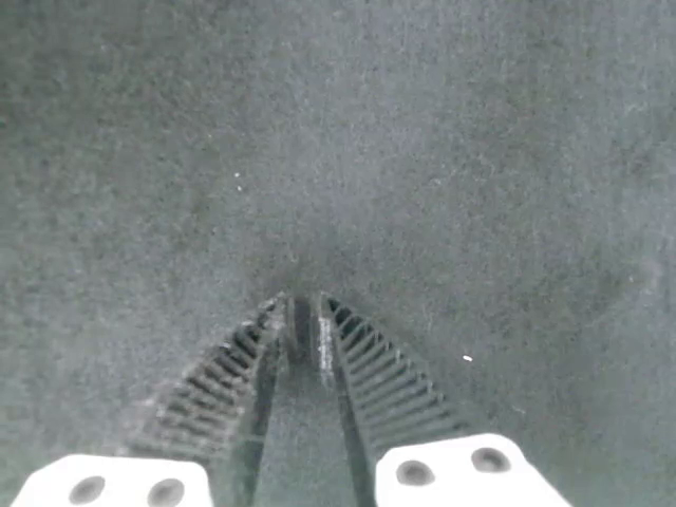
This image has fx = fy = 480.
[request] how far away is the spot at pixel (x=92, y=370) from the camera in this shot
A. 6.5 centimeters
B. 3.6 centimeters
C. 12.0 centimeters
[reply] C. 12.0 centimeters
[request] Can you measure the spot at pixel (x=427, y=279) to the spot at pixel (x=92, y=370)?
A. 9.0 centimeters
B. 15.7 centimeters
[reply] A. 9.0 centimeters
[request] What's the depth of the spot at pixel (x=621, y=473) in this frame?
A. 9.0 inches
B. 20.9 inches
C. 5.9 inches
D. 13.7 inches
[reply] C. 5.9 inches
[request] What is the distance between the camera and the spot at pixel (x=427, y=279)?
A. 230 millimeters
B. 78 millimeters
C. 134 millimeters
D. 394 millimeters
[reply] C. 134 millimeters
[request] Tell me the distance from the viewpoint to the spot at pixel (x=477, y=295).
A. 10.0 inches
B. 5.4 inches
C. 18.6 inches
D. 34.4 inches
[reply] B. 5.4 inches
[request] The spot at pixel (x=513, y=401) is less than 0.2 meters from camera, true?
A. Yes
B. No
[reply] A. Yes
